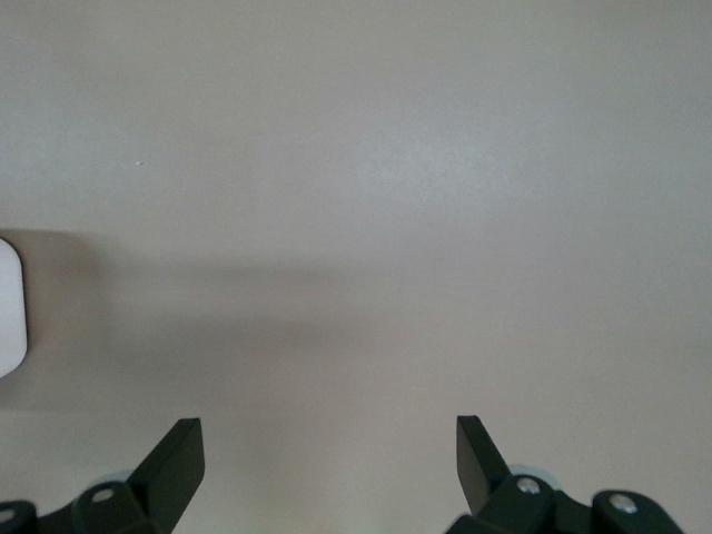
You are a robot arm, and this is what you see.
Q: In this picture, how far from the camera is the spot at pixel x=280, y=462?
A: Its depth is about 62.8 cm.
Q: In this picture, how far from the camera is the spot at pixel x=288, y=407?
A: Its depth is about 61.6 cm.
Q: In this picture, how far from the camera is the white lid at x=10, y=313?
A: Its depth is about 55.5 cm.
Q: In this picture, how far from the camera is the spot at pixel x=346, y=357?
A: Its depth is about 60.5 cm.
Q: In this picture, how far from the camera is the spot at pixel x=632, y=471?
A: Its depth is about 62.7 cm.
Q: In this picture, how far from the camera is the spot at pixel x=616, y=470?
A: Its depth is about 62.7 cm.
